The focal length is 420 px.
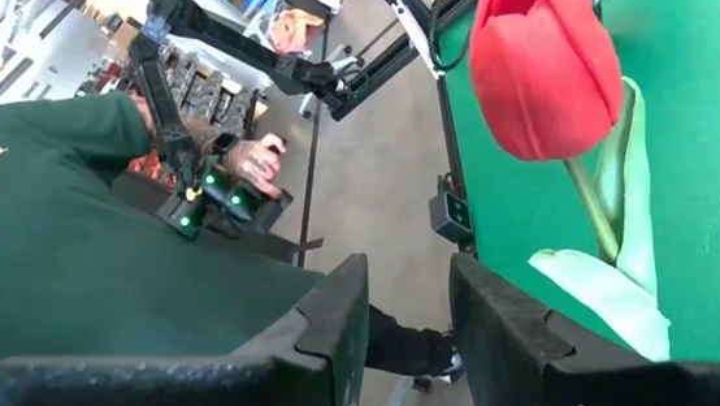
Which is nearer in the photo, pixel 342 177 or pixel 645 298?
pixel 645 298

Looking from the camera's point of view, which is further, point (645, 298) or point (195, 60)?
point (195, 60)

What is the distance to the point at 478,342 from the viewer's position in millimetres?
81

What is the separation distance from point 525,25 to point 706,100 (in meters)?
0.399

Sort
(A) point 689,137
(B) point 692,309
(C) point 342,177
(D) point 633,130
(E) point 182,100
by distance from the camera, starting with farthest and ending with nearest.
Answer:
1. (E) point 182,100
2. (C) point 342,177
3. (A) point 689,137
4. (B) point 692,309
5. (D) point 633,130

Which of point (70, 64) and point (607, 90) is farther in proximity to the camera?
point (70, 64)

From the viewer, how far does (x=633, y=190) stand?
0.124m

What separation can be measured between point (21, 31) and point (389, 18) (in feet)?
14.411

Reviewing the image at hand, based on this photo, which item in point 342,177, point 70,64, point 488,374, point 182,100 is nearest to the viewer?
point 488,374

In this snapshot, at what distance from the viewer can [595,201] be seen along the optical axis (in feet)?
0.401

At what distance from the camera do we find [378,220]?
84.22 inches

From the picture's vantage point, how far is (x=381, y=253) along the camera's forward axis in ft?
6.589

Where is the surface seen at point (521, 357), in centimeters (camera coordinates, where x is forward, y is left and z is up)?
(6.3, -2.5, -2.3)

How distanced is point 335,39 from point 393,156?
1925 millimetres

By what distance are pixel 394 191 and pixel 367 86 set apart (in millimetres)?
1302

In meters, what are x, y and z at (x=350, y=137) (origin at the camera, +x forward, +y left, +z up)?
(2.807, 0.062, 0.437)

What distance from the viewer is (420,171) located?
2.060 m

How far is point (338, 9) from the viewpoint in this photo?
4.132m

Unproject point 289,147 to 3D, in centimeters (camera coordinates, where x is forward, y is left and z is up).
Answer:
(354.1, 59.0, 46.4)

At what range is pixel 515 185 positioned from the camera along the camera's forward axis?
48.6cm

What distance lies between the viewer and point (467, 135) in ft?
1.927

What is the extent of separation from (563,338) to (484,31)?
64mm

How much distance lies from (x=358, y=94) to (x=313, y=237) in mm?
1744
